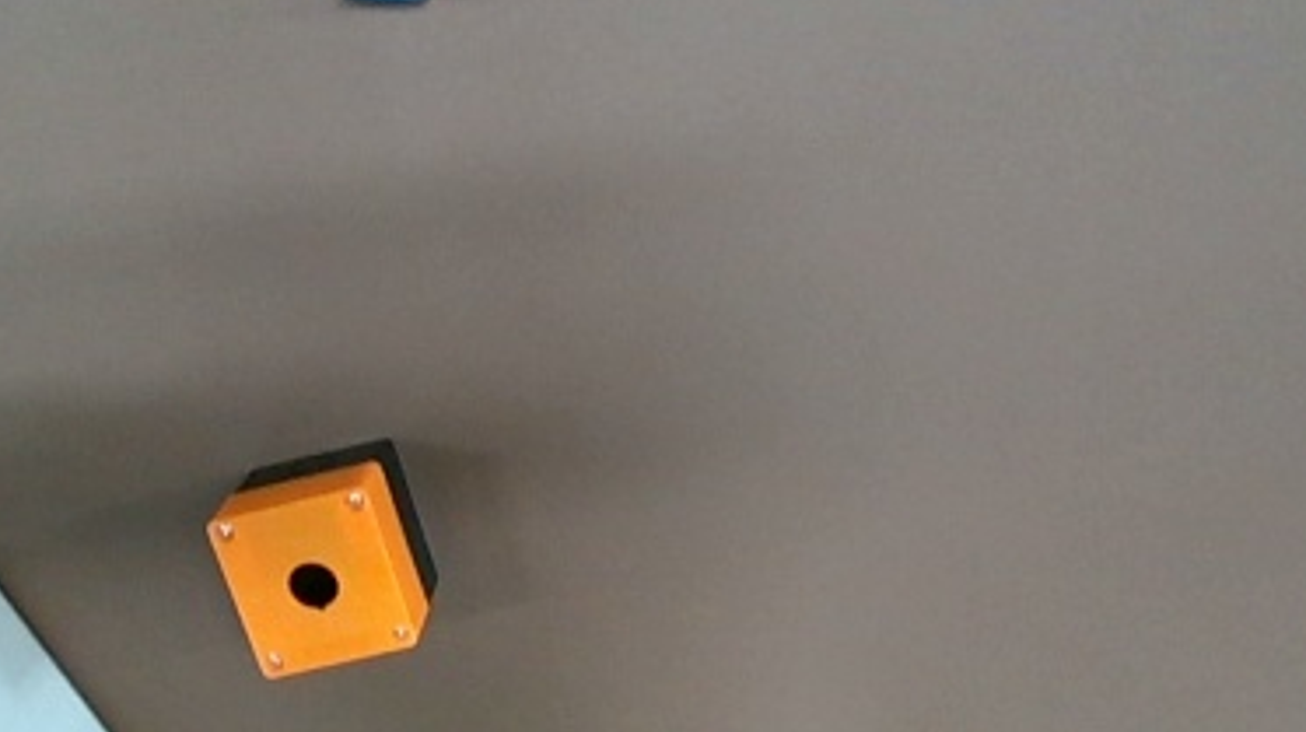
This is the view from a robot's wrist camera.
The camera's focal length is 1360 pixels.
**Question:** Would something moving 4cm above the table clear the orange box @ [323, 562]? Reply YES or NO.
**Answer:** NO

